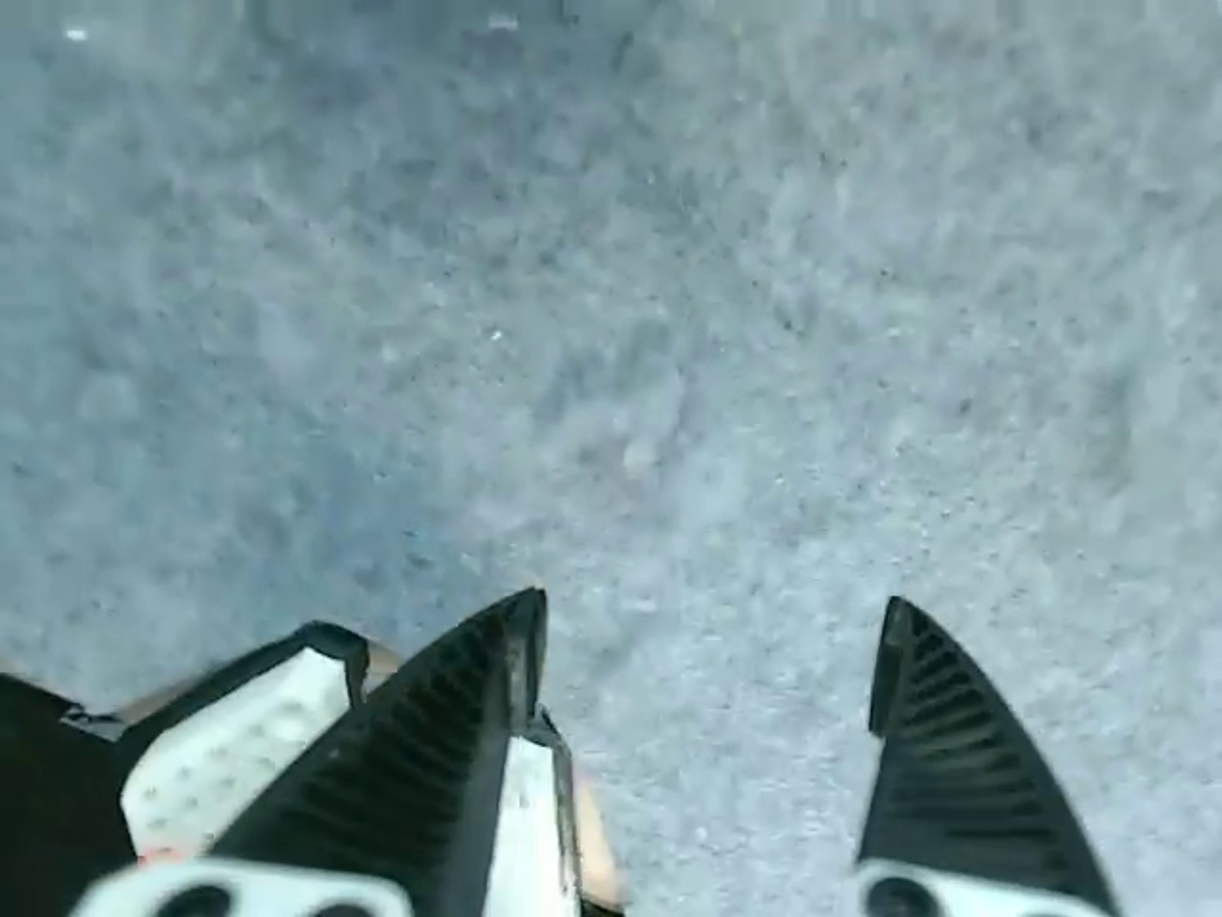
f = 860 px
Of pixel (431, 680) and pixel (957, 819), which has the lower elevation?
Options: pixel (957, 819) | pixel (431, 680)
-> pixel (431, 680)
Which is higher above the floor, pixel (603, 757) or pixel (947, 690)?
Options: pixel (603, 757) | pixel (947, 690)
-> pixel (947, 690)
